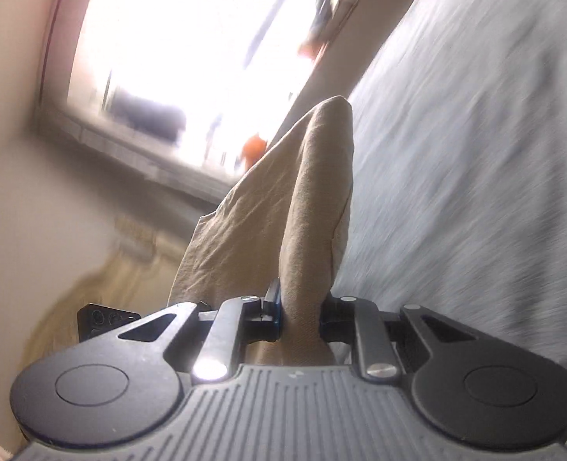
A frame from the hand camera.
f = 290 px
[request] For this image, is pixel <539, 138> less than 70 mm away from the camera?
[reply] no
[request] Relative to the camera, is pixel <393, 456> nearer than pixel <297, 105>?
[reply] yes
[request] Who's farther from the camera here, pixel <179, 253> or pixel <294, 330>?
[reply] pixel <179, 253>
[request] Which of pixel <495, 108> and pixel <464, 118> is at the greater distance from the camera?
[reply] pixel <464, 118>
